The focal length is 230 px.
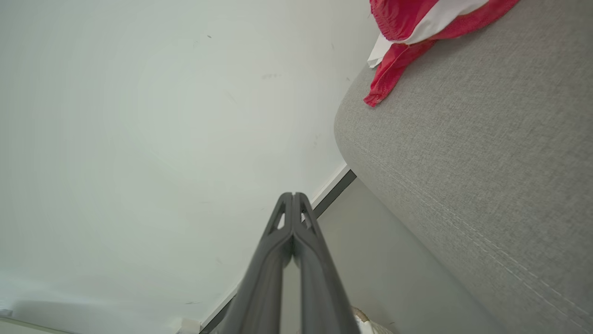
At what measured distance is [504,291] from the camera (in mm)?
153

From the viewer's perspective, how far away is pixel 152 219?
0.725m

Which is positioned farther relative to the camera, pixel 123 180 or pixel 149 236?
pixel 149 236

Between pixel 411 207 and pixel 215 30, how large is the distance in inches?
22.44

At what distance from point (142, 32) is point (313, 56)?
0.404m

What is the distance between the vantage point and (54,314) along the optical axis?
2.752 feet

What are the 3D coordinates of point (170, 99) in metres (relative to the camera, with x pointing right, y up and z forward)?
(-0.319, 0.220, 0.571)

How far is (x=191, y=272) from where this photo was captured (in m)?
0.867

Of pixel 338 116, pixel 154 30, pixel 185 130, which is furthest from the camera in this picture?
pixel 185 130

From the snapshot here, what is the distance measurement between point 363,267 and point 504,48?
0.548m

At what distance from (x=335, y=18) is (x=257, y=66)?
0.750ft

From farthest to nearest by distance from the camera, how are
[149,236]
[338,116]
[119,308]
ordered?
[119,308] → [149,236] → [338,116]

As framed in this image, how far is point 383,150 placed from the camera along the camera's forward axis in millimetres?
275

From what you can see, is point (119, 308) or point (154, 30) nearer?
point (154, 30)

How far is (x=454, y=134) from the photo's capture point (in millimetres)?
192

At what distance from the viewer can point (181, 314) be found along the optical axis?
0.973 m

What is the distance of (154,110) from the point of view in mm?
576

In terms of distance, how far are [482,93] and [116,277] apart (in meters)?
1.112

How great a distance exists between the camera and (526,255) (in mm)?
135

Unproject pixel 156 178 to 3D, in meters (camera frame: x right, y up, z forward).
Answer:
(-0.412, 0.018, 0.663)

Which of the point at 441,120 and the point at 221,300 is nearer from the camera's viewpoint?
the point at 441,120

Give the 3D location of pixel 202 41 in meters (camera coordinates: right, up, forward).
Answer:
(-0.220, 0.340, 0.525)

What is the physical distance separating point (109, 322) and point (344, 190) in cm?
113.1
